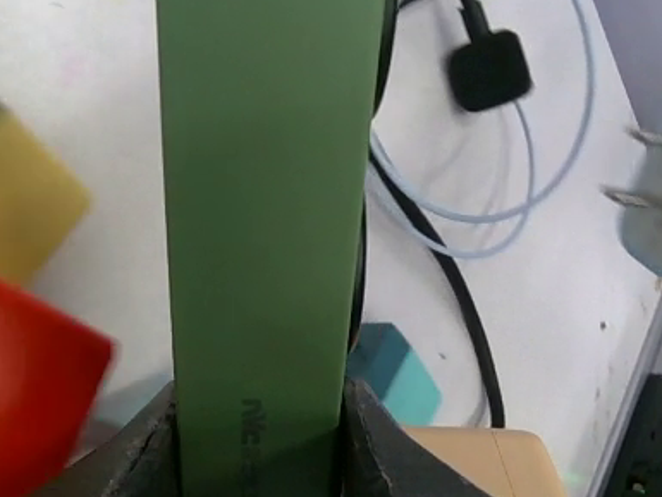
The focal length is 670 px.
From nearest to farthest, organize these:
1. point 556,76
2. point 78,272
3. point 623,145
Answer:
point 78,272 < point 556,76 < point 623,145

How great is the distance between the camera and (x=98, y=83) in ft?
0.685

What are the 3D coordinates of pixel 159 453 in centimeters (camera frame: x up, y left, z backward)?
(-3.1, 2.6, -9.8)

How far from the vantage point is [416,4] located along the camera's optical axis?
1.094ft

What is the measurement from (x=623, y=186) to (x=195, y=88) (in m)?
0.467

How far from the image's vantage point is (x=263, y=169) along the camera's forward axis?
9.3 cm

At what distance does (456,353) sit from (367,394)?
0.211m

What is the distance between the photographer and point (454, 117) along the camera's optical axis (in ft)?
1.141

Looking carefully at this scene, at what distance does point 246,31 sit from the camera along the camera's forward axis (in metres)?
0.084

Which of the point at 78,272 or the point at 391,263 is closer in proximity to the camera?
the point at 78,272

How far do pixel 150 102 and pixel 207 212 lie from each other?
0.140m

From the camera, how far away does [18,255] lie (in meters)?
0.161

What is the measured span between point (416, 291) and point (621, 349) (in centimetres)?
23.0

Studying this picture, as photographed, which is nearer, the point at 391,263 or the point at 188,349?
the point at 188,349

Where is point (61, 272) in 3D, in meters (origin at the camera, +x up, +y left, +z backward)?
(-0.007, 0.079, -0.194)

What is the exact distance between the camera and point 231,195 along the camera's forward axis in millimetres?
94

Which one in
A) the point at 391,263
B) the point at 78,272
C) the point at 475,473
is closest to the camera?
the point at 475,473

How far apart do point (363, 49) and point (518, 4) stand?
1.179 ft

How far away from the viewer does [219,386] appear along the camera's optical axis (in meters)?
0.108

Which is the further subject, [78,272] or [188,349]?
[78,272]

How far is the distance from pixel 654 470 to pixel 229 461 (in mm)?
403

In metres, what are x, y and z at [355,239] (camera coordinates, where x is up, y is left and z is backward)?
(0.001, -0.003, -0.100)

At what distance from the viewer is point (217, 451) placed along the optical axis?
115 mm
